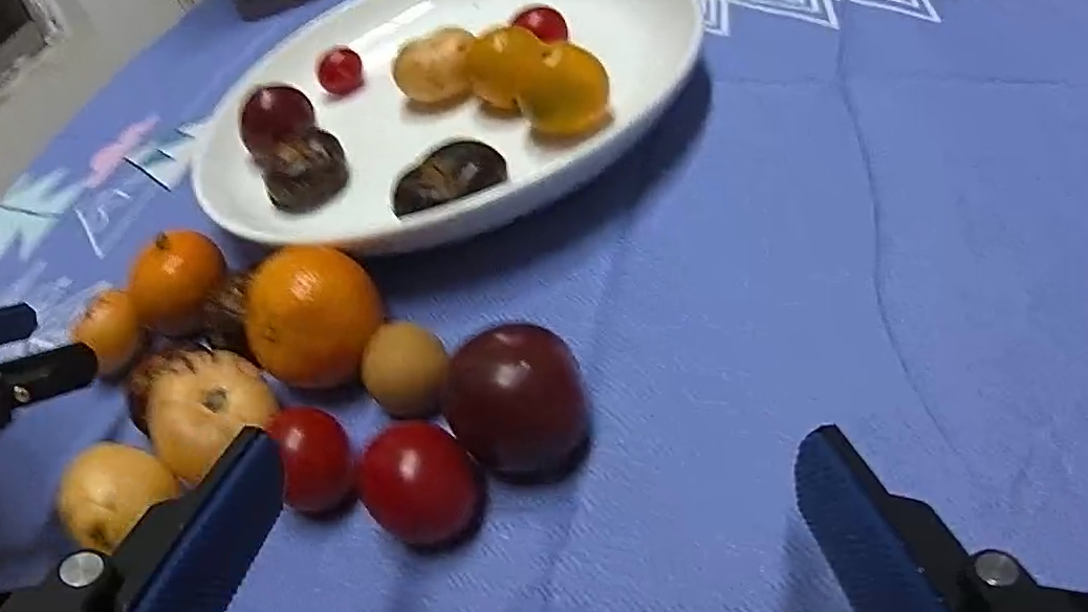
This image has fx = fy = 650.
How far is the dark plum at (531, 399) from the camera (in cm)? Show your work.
Actual size: about 3.6 cm
Endpoints: (450, 427), (584, 382)
Size in the image = sqrt((584 - 450)^2 + (427 - 382)^2) = 141 px
Depth = focal length * actual size / size in the image = 650 * 3.6 / 141 = 16.6 cm
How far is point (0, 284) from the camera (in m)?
0.343
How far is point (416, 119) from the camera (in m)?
0.309
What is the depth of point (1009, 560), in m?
0.062
